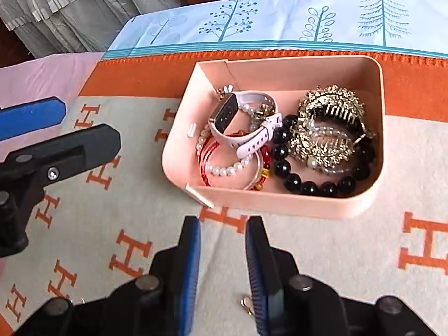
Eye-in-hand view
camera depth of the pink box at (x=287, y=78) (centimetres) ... 28
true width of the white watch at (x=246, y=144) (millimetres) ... 60
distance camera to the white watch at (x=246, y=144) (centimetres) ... 24
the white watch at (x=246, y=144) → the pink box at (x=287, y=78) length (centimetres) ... 8
